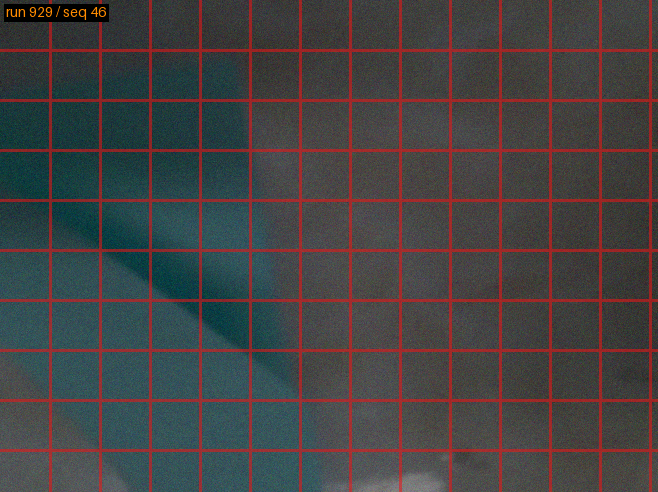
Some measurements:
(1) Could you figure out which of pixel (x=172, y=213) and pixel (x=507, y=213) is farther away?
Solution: Pixel (x=507, y=213) is farther.
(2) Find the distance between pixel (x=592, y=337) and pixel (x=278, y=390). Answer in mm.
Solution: Close to 89 millimeters.
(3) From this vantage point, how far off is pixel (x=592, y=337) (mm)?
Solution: 219 millimeters or so.
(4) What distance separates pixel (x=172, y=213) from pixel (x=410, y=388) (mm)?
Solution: Close to 78 millimeters.
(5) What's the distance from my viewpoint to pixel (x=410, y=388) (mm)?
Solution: I'd estimate 204 millimeters.
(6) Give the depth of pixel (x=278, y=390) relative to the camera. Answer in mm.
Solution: I'd estimate 186 millimeters.
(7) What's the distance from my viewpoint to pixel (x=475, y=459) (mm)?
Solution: It's roughly 213 millimeters from the lens.
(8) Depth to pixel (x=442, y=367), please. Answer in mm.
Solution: It's roughly 206 millimeters from the lens.
